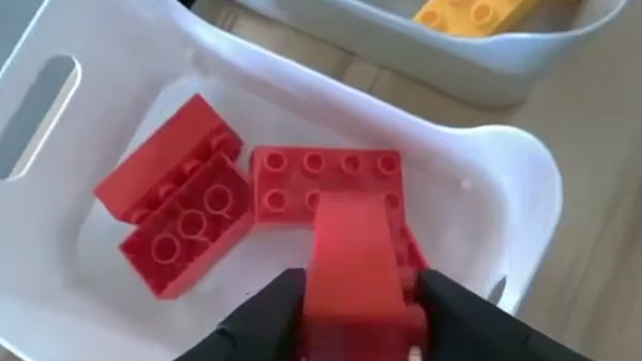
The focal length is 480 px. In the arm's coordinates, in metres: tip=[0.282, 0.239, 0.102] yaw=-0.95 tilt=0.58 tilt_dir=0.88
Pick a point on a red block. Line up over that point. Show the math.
Red block: pixel (355, 302)
Where the gripper would land: (367, 293)
Error right in the picture ≈ 0.000 m
Error up in the picture ≈ -0.003 m
Picture right, in the arm's axes = (cos(yaw), sin(yaw)) = (cos(-0.95), sin(-0.95)) = (0.582, -0.813)
Picture up, in the arm's axes = (-sin(yaw), cos(yaw)) = (0.813, 0.582)
Move = error right × picture right + error up × picture up = 0.000 × (0.582, -0.813) + (-0.003) × (0.813, 0.582) = (-0.002, -0.002) m
Goal = tip + move = (0.282, 0.239) + (-0.002, -0.002) = (0.280, 0.237) m
Length of the move = √((-0.002)² + (-0.002)²) = 0.003 m
Lined up to begin with (within 0.02 m)? 0.003 < 0.02, so yes
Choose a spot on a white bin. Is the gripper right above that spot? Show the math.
White bin: pixel (24, 176)
Where the gripper would land: (367, 293)
Error right in the picture ≈ -0.157 m
Error up in the picture ≈ 0.055 m
Picture right, in the arm's axes = (cos(yaw), sin(yaw)) = (cos(-0.95), sin(-0.95)) = (0.582, -0.813)
Picture up, in the arm's axes = (-sin(yaw), cos(yaw)) = (0.813, 0.582)
Move = error right × picture right + error up × picture up = -0.157 × (0.582, -0.813) + 0.055 × (0.813, 0.582) = (-0.047, 0.160) m
Goal = tip + move = (0.282, 0.239) + (-0.047, 0.160) = (0.235, 0.399) m
Length of the move = √((-0.047)² + 0.160²) = 0.167 m
Lined up (within 0.02 m)? 0.167 ≥ 0.02, so no
